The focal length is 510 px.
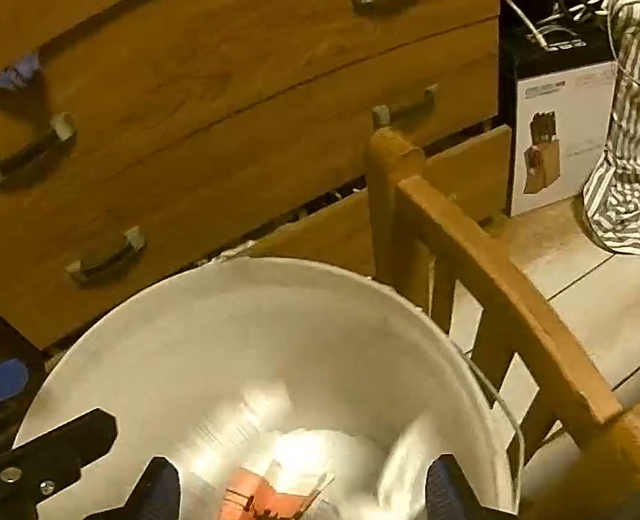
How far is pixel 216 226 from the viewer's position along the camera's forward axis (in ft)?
2.056

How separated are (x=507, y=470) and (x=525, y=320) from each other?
76 millimetres

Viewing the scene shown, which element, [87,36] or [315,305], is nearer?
[315,305]

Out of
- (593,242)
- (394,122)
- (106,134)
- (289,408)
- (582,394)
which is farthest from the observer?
(593,242)

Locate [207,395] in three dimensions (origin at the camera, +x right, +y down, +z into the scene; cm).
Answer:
(-7.0, 8.2, 30.1)

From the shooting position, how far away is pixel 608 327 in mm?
720

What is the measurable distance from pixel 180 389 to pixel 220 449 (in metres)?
0.058

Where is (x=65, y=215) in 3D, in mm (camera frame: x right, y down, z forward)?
(-275, -56, 508)

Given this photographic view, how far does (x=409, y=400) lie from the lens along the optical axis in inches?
9.78

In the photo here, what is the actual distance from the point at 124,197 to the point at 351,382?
0.372 m

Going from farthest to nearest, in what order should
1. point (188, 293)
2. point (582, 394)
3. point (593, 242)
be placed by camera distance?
point (593, 242) → point (188, 293) → point (582, 394)

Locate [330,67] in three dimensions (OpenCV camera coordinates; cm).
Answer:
(1.3, -21.8, 54.8)

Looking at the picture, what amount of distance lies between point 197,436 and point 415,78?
0.498 meters

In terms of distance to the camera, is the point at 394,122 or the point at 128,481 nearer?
the point at 128,481

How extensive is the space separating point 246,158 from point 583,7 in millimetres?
553

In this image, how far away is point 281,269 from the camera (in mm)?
252

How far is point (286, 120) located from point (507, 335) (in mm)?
408

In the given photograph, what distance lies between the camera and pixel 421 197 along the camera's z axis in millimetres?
280

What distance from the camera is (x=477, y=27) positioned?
1.944 feet

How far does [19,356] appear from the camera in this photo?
2.116ft

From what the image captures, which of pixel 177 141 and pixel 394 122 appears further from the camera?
pixel 394 122

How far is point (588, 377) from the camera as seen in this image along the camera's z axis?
197 millimetres

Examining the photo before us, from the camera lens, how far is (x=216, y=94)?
0.507 metres
